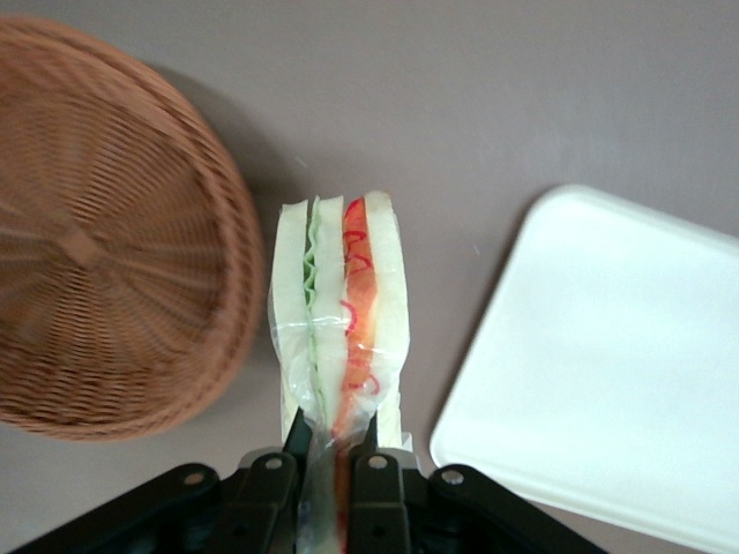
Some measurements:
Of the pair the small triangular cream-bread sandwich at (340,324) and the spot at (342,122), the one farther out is the spot at (342,122).
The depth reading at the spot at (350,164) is 12.9 in.
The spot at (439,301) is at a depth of 14.1 in.
